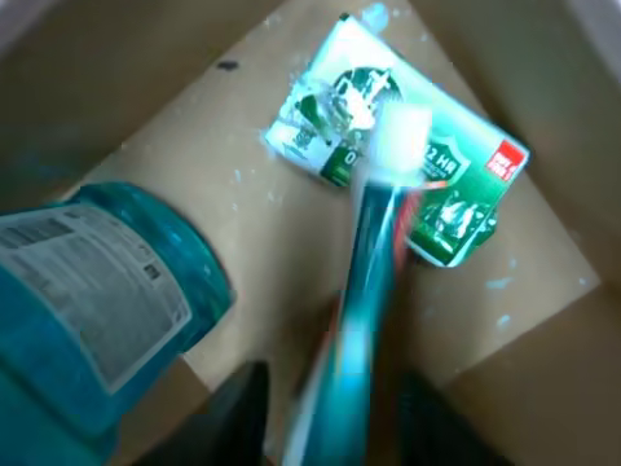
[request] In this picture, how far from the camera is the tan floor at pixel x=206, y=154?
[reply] 19.3cm
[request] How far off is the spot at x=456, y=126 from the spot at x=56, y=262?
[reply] 13.5cm
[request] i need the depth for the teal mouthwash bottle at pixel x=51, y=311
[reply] 10.6cm
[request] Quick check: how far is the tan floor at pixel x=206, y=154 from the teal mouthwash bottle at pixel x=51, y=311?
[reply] 10.4cm
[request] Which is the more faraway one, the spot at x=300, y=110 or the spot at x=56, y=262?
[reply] the spot at x=300, y=110
